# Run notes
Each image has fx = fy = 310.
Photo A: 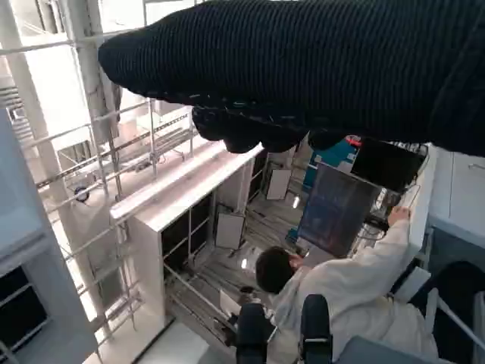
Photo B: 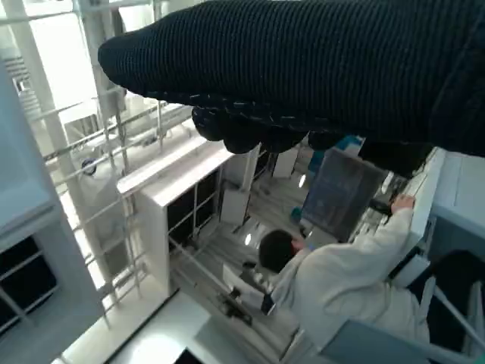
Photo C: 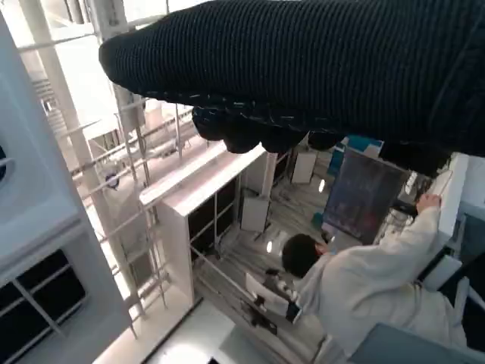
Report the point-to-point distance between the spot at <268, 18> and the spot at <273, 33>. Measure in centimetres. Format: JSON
{"answer_cm": 0.4}
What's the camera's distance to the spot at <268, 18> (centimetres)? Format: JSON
{"answer_cm": 6.2}
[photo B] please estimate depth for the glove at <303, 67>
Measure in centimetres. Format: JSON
{"answer_cm": 6.1}
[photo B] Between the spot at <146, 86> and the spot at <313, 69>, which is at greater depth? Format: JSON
{"answer": "spot at <146, 86>"}
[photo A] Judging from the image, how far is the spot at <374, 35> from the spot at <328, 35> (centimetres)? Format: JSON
{"answer_cm": 0.9}
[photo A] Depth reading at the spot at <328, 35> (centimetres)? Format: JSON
{"answer_cm": 6.4}
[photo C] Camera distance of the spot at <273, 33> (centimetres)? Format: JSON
{"answer_cm": 6.1}
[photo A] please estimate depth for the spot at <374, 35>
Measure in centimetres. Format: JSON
{"answer_cm": 6.1}
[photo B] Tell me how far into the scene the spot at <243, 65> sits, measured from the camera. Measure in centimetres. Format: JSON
{"answer_cm": 6.6}
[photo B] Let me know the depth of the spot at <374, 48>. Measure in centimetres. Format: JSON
{"answer_cm": 5.5}
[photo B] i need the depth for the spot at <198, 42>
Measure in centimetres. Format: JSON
{"answer_cm": 7.0}
